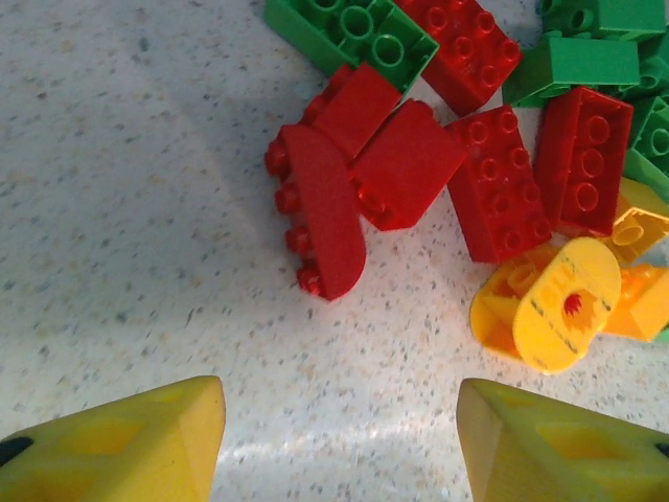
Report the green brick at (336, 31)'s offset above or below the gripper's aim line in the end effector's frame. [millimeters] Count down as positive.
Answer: -77
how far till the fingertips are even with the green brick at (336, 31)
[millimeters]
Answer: 112
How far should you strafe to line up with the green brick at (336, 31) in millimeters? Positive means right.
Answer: -3
